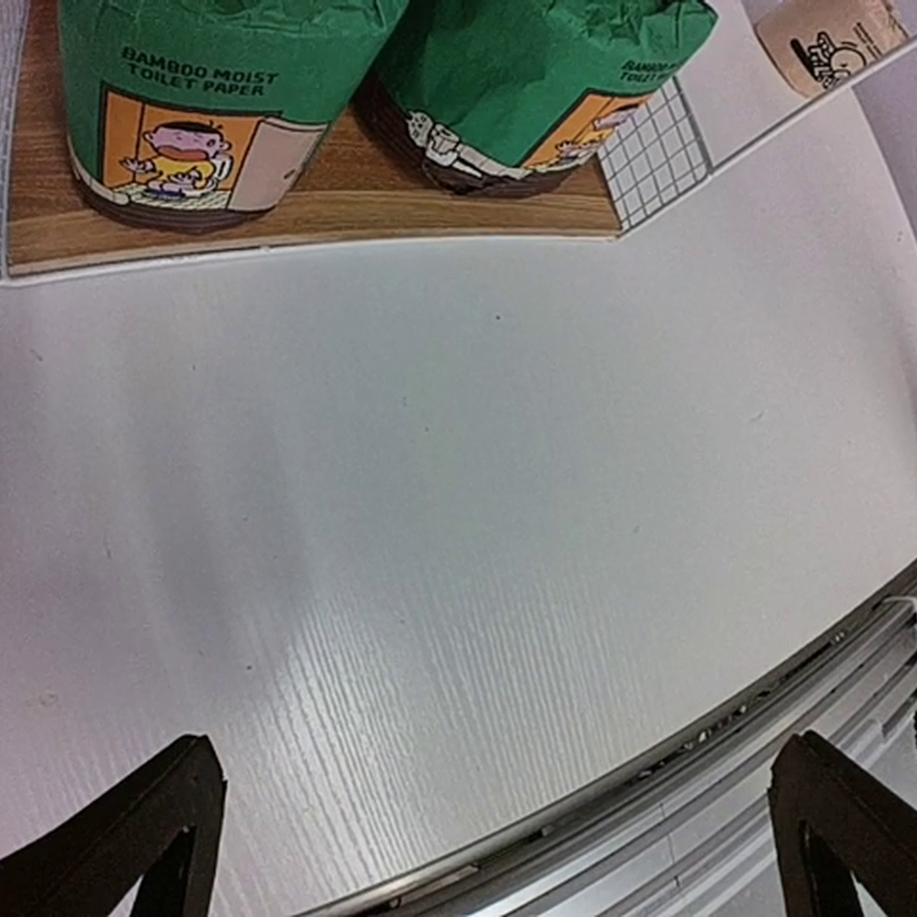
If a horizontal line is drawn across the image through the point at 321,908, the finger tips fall above it.
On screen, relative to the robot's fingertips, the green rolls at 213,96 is higher.
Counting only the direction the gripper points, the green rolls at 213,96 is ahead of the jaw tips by 4.4 inches.
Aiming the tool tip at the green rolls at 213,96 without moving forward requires 3.0 inches left and 4.4 inches up.
